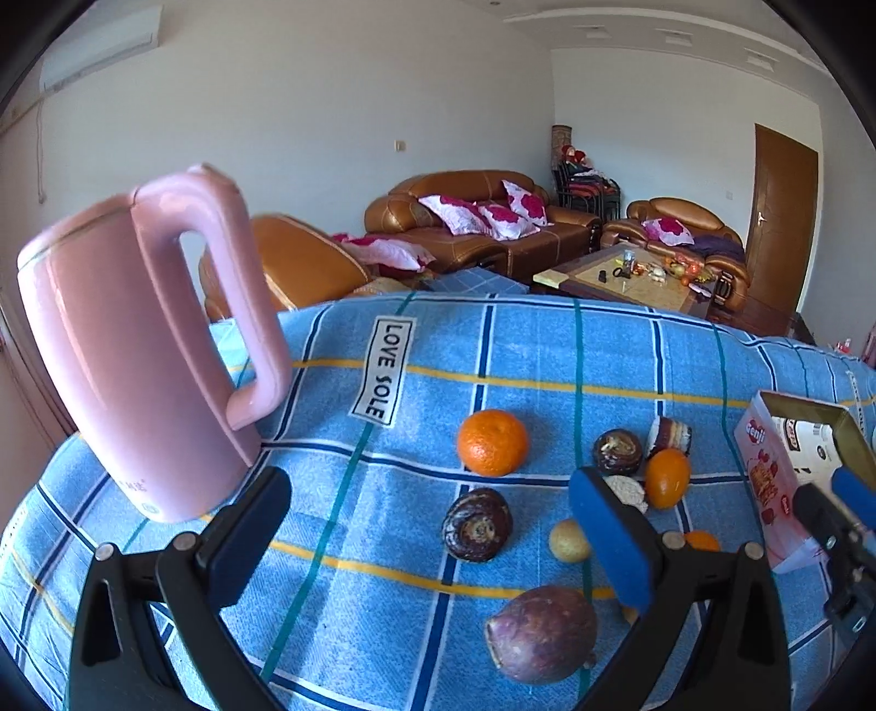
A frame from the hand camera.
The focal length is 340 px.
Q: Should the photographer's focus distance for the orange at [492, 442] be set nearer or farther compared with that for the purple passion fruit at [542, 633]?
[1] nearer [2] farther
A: [2] farther
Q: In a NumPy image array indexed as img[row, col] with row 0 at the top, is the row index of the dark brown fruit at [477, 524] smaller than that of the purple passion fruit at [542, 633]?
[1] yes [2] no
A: [1] yes
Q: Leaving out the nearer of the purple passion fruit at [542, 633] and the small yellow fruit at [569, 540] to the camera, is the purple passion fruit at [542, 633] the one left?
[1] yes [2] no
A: [2] no
